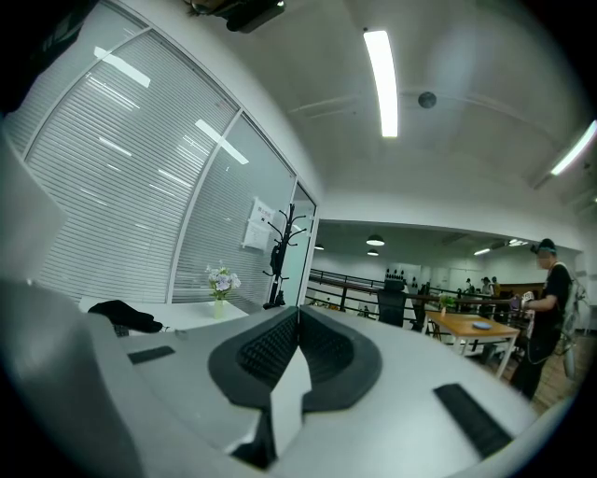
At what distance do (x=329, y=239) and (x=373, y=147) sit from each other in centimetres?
471.6

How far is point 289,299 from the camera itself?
213.7 centimetres

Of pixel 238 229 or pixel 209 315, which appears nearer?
pixel 209 315

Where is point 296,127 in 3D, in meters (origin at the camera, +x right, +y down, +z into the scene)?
(-0.029, -1.565, 1.710)

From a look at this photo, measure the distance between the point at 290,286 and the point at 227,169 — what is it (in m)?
1.795

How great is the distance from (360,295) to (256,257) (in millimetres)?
5883

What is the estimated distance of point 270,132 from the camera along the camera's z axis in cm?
130.0

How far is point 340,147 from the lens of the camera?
8.198 ft

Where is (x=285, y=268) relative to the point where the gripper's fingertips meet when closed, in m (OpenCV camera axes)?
(-0.170, 0.396, 1.882)

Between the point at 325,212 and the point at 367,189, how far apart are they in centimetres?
93.3

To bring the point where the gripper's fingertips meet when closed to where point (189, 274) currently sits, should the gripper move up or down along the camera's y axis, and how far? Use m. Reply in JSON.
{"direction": "down", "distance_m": 0.207}

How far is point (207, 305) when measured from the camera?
846mm

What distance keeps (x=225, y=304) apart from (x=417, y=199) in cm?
307.1

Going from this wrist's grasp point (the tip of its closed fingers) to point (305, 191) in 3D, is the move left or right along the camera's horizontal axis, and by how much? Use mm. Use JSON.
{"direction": "right", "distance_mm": 122}

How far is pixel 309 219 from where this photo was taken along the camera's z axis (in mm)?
2438

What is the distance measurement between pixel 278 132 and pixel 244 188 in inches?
34.44

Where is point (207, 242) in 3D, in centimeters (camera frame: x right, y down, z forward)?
(-65.7, 3.7, 91.8)

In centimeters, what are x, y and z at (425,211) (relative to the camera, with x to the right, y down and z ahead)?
(215.7, -43.5, 188.0)

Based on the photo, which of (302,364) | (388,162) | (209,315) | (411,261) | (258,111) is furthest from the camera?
(411,261)

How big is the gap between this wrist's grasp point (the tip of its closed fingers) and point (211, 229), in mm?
1050

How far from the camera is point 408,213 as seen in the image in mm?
2024

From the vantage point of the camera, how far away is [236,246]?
1149 millimetres

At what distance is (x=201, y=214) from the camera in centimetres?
85.5

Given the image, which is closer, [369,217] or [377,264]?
[369,217]

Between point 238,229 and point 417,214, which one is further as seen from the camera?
point 417,214

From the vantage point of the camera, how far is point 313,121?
2.064 metres

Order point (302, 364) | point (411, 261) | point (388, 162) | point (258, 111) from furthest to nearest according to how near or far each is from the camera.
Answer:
point (411, 261) > point (388, 162) > point (258, 111) > point (302, 364)
